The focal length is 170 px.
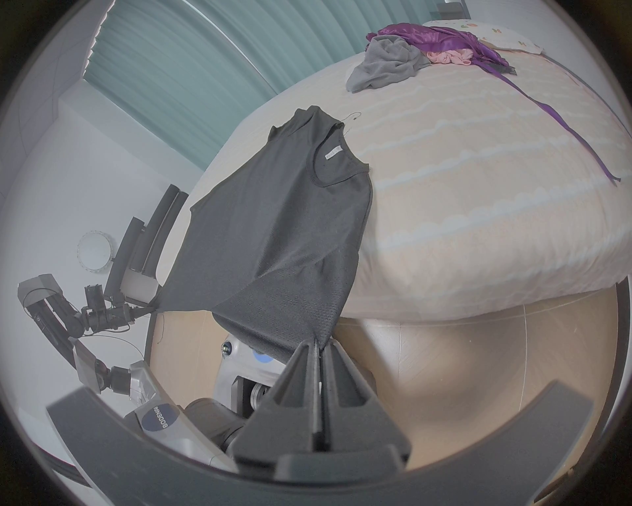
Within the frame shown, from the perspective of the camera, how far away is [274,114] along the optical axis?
2.098 feet

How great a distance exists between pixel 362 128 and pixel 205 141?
2447 mm

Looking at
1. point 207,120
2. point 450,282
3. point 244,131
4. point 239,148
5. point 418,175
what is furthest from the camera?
point 207,120

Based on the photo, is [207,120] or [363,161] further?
[207,120]

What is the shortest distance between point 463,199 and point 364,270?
0.127 metres

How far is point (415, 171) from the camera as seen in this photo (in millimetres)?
171

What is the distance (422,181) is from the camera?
0.162 m

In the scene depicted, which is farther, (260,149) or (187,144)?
(187,144)

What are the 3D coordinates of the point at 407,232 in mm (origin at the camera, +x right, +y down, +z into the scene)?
(89, -20, 153)

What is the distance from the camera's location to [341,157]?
238mm

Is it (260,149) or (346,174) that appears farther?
(260,149)

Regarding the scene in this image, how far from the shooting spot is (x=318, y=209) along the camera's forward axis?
20.9 centimetres

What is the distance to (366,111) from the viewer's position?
0.270 meters

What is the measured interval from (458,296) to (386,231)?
0.348ft

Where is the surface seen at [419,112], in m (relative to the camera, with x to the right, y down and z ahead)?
(0.171, -0.232, 0.203)

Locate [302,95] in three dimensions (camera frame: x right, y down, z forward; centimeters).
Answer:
(-5.8, -69.5, 58.5)

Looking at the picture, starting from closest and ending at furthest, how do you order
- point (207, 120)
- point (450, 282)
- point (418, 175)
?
point (450, 282) → point (418, 175) → point (207, 120)

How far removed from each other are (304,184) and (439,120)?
0.756 ft

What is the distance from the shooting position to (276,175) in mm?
298

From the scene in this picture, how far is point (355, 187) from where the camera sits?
198mm

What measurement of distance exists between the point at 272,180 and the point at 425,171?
24.9 cm

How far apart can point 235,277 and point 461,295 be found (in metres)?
0.299

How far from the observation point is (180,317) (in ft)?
4.113
